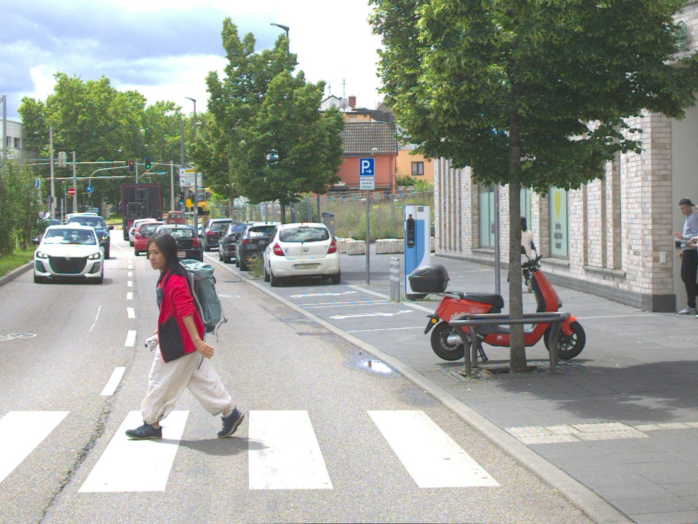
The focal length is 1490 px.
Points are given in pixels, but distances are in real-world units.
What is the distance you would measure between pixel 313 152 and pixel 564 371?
2515cm

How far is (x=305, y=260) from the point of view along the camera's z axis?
3564 centimetres

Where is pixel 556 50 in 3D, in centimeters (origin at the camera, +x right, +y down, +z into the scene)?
(199, -202, 1433)

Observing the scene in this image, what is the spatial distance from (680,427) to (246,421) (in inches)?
128

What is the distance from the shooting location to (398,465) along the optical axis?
9959mm

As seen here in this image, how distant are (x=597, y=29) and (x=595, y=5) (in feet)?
1.35

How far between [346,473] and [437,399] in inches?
169

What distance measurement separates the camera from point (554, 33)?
13.8 metres

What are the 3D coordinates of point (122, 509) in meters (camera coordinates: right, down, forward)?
(-1.26, 1.37, 8.33)

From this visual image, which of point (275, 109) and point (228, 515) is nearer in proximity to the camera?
point (228, 515)

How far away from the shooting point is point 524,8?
14098mm

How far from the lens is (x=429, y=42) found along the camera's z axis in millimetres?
15558

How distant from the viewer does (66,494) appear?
349 inches

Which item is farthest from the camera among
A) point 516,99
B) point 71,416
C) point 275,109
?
point 275,109

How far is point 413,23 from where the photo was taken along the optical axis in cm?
1538

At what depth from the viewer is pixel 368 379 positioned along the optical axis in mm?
15704

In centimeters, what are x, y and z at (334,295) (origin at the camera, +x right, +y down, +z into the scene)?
(-31, 71, 3169)

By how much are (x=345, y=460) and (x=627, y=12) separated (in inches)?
240

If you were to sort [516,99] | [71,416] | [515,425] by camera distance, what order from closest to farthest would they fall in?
[515,425], [71,416], [516,99]

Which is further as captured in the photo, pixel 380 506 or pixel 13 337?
pixel 13 337

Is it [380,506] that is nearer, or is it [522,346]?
[380,506]

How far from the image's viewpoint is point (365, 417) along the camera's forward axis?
12.6 m

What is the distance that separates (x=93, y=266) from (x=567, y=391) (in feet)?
83.3
